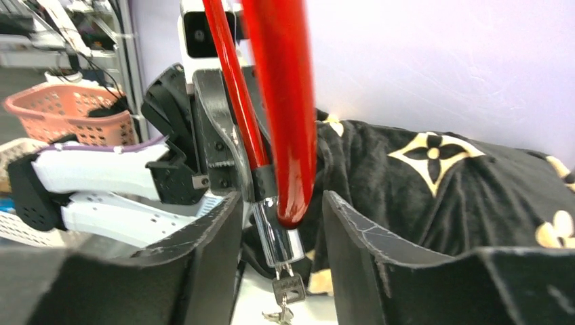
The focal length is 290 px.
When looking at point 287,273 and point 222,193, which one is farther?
point 222,193

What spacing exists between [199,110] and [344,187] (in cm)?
29.8

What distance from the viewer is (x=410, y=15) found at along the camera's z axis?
0.55m

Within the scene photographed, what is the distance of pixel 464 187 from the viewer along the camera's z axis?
48.5 cm

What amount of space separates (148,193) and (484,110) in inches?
26.31

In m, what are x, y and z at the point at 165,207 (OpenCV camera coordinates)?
(-0.190, 0.069, 0.459)

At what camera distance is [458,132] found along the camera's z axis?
65.4 cm

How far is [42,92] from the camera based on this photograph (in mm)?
753

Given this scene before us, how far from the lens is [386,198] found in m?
0.48

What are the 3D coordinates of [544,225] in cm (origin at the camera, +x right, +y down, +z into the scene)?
(41.8, 10.0, 47.0)

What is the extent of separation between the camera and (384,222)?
0.47 meters

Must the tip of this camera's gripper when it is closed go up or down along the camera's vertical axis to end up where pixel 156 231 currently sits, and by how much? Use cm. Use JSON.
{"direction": "down", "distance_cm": 8.3}

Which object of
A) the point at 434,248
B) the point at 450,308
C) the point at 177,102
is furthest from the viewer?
the point at 434,248

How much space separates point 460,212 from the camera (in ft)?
1.55

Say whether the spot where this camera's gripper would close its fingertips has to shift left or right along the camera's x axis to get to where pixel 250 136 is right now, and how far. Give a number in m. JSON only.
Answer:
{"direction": "left", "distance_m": 0.021}

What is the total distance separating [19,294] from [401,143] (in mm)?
558

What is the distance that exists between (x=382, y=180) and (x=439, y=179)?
0.10 metres

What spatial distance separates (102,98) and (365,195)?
2.509 feet

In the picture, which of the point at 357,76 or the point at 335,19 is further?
the point at 357,76

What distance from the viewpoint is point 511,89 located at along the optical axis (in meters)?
0.59

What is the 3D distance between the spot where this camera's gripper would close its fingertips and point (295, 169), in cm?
5.4

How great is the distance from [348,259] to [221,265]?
0.121 ft

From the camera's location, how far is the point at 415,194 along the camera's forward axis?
485 mm

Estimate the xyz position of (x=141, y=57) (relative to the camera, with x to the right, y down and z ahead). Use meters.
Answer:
(-0.307, -0.225, 0.618)

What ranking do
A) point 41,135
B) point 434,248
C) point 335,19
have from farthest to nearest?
point 41,135
point 335,19
point 434,248

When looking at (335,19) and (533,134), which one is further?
(533,134)

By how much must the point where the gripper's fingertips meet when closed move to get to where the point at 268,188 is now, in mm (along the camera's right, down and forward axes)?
(-9, -2, 28)
